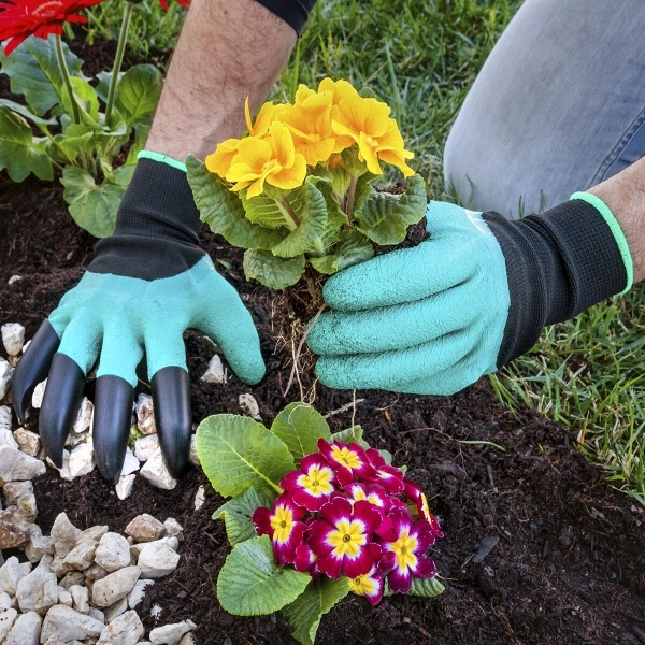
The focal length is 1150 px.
Q1. How long is the yellow flower cluster at (310, 139) at its longest point? Report lengths in mm. Reply in plain English.
A1. Probably 122 mm.

Q2. Which is at less depth: the white stone at (69, 626) or the gardening glove at (134, 324)? Reply in plain English.
A2. That's the white stone.

Q3. If I'm looking through this camera, how far away is the yellow flower cluster at (310, 139)? Report lengths in mm. Reply in plain English.
A3. Looks like 729 mm.

Q4. Tell me the actual length of the green trim on glove cuff at (614, 232). Report lengths in mm. Reply in plain English.
A4. Best guess, 79 mm.

Q5. real length of the white stone at (69, 626)? Report lengths in mm. Reply in plain English.
A5. Somewhere around 46 mm.

